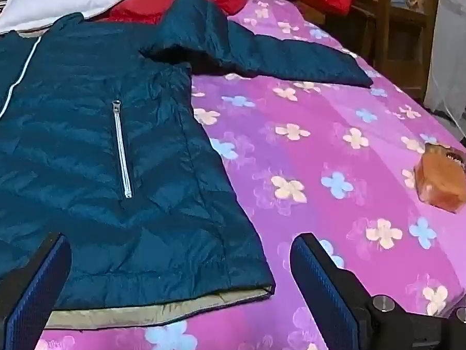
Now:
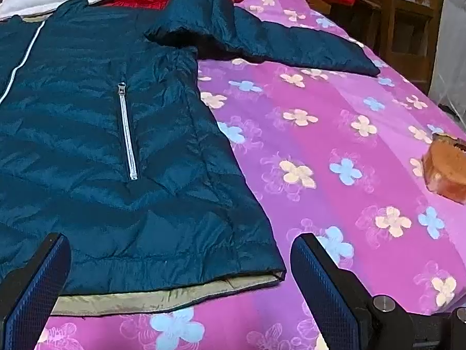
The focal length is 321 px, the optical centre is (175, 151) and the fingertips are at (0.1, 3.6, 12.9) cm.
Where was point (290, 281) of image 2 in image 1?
[282, 291]
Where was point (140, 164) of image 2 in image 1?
[134, 181]
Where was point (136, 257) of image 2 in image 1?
[131, 273]
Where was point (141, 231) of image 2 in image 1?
[135, 248]
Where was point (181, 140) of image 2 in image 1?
[175, 158]
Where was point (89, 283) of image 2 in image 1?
[86, 298]
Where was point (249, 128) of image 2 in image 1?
[242, 144]
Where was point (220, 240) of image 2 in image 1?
[211, 256]
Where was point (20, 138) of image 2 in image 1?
[18, 156]
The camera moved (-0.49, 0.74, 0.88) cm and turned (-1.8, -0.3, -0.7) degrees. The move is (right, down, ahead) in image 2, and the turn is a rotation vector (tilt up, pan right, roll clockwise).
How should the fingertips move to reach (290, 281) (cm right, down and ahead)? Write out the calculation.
Same point in image 1: (282, 291)
Lens distortion: too large to triangulate
Depth by eye ≈ 22.5 cm
Right of the camera ≈ 9.0 cm
Down from the camera ≈ 10.2 cm
From the fingertips = (right, down, depth) - fingertips = (9.0, 10.2, 22.5) - (0.1, 3.6, 12.9) = (8.9, 6.6, 9.6) cm
If I closed now, would that point be between the fingertips? no
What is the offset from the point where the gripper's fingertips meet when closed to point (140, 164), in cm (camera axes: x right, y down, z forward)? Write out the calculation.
Same point in image 1: (134, 181)
Lens distortion: small
With the camera's turn undone = (134, 181) rotated by (1.8, 0.3, 0.7) degrees = (136, 170)
Shift in y = 170 - 164 = 6 px, too small to triangulate
Depth by eye ≈ 29.3 cm
Right of the camera = (x - centre x) * depth / focal length = (140 - 175) * 29.3 / 321 = -3.2 cm
Down from the camera = (y - centre y) * depth / focal length = (164 - 151) * 29.3 / 321 = 1.2 cm
From the fingertips = (right, down, depth) - fingertips = (-3.2, 1.2, 29.3) - (0.1, 3.6, 12.9) = (-3.3, -2.4, 16.4) cm
If I closed now, would that point be between the fingertips? no
